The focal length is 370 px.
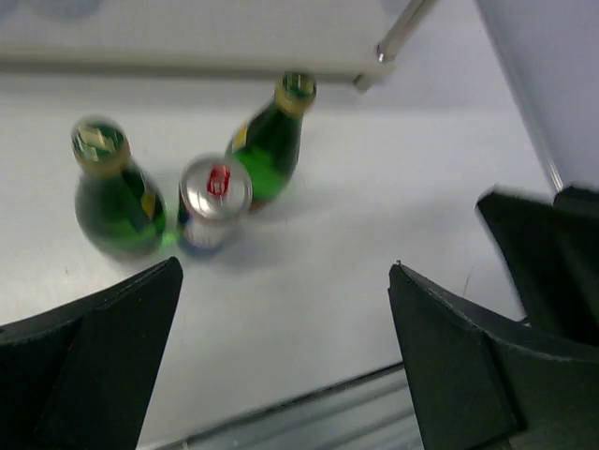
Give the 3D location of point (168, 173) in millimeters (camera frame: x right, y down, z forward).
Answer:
(-139, -57, 390)

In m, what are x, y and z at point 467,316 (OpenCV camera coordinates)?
(0.042, 0.022, 0.089)

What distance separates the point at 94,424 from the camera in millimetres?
91

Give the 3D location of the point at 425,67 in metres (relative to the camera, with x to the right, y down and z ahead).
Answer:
(0.202, -0.254, 0.578)

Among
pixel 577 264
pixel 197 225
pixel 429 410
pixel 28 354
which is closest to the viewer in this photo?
pixel 28 354

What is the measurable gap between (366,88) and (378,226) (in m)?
0.198

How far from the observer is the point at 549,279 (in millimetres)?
149

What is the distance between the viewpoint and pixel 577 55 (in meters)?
0.601

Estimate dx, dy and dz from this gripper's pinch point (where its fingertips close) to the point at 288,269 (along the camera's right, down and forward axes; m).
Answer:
(-0.004, 0.029, 0.256)

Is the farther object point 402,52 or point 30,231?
point 402,52

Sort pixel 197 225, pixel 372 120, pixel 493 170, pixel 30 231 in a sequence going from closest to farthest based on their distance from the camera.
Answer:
pixel 197 225
pixel 30 231
pixel 372 120
pixel 493 170

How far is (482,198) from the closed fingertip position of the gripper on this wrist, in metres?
0.101

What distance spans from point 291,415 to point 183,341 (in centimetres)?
12.8

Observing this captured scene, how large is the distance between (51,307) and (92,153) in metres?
0.202

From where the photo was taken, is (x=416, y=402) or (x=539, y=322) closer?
(x=416, y=402)

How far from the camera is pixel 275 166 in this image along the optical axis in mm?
312

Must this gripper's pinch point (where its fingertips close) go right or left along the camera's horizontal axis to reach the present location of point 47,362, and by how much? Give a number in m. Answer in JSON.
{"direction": "left", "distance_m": 0.046}

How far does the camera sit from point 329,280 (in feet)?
1.372

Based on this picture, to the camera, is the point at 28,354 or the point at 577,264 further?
the point at 577,264

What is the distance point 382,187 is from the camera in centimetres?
48.1

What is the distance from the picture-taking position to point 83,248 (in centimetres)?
34.2

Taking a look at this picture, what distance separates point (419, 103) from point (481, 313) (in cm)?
52.0

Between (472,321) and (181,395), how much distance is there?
0.319 m

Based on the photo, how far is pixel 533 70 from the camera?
0.667 metres

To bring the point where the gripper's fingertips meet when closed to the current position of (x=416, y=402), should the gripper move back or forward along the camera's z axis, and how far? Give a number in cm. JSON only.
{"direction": "back", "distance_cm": 3.6}

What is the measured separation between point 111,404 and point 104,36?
0.359 metres

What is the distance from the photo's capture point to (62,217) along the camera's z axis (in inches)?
13.53
